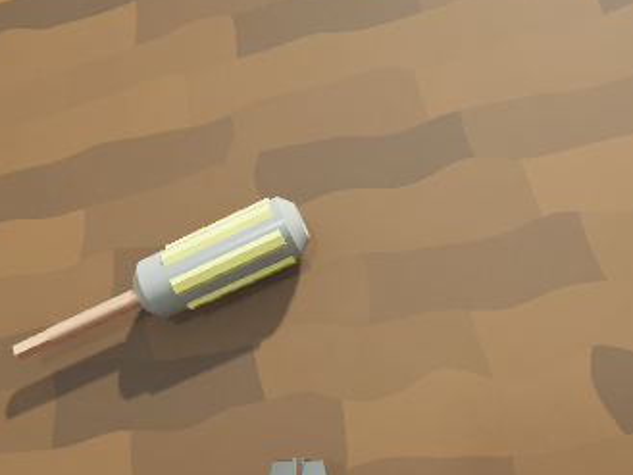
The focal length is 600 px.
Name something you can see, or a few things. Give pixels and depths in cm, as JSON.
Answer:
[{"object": "screwdriver", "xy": [197, 270], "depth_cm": 13.7}]

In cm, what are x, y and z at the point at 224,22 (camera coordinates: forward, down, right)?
(17.7, -6.1, -2.7)

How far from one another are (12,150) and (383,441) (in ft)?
0.45

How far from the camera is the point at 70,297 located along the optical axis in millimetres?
159

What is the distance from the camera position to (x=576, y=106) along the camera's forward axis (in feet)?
0.48

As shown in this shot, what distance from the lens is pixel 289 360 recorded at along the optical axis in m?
0.14

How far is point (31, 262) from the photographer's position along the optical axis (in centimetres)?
16.5

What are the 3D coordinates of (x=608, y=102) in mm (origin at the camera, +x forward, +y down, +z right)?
(146, -31, 68)

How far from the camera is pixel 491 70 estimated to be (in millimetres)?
155

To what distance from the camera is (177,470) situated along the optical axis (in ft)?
0.45

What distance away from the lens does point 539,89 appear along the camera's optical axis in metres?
0.15

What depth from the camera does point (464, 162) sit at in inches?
5.84
